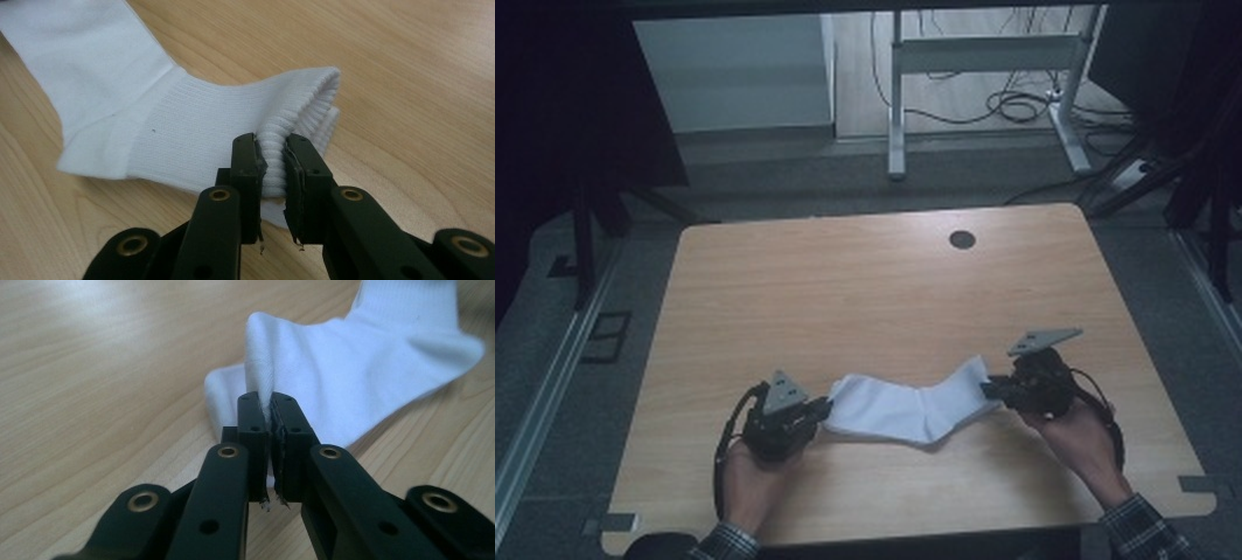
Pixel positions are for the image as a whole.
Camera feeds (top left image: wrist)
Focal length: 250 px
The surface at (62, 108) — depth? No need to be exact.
17 centimetres

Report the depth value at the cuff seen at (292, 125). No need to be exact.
10 centimetres

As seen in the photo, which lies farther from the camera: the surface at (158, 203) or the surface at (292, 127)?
The surface at (158, 203)

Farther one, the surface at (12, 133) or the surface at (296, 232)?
The surface at (12, 133)

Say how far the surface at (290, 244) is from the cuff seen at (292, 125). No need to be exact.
6 centimetres

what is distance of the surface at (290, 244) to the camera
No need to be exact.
13 centimetres

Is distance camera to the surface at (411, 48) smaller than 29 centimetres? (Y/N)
Y

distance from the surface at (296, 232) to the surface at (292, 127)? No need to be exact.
4 centimetres

